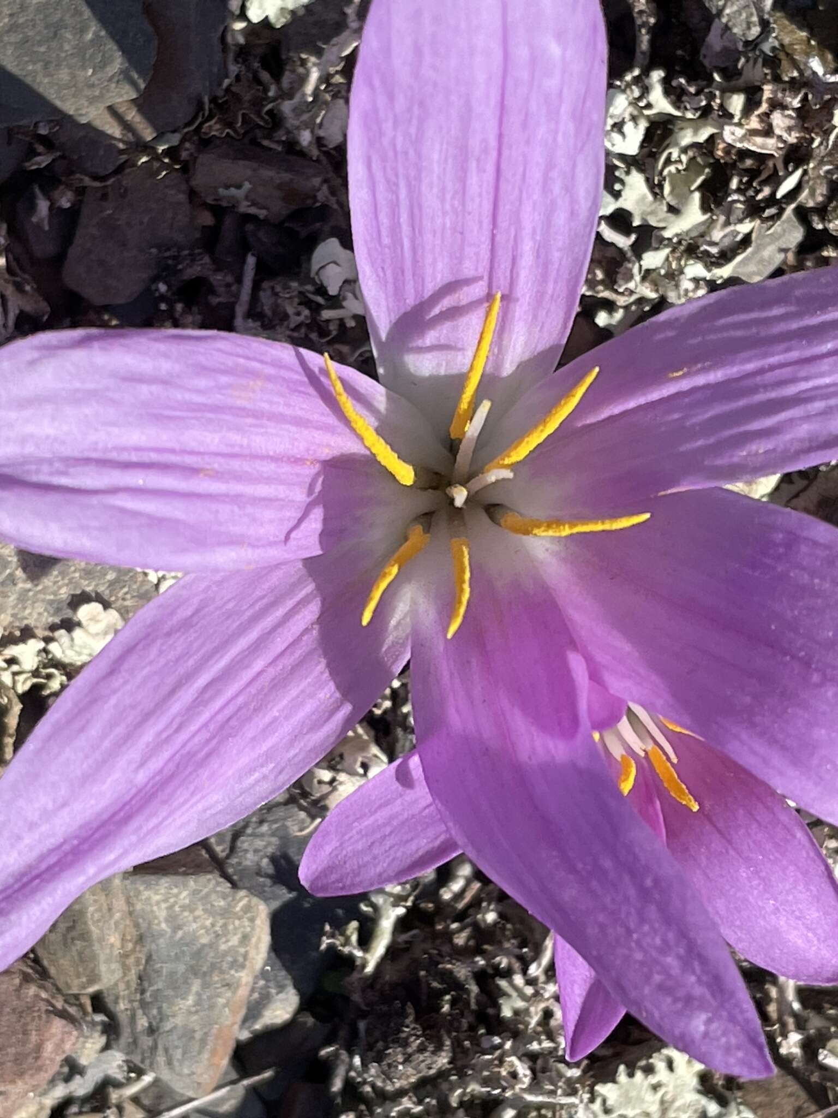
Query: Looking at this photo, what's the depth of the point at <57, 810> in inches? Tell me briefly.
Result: The camera is 3.5in from the point at <57, 810>.
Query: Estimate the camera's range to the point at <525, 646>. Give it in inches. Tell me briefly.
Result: About 3.8in from the camera.
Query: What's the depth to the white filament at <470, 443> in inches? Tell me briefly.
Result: The camera is 3.9in from the white filament at <470, 443>.
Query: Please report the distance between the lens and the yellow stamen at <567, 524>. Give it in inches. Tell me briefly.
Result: The depth is 3.7in.
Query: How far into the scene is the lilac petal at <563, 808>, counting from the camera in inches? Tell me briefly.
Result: It's about 3.6in away.
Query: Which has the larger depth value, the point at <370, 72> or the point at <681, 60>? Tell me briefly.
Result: That would be the point at <681, 60>.
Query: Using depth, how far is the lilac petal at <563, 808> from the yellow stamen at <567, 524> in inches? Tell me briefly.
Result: That's roughly 0.7in.
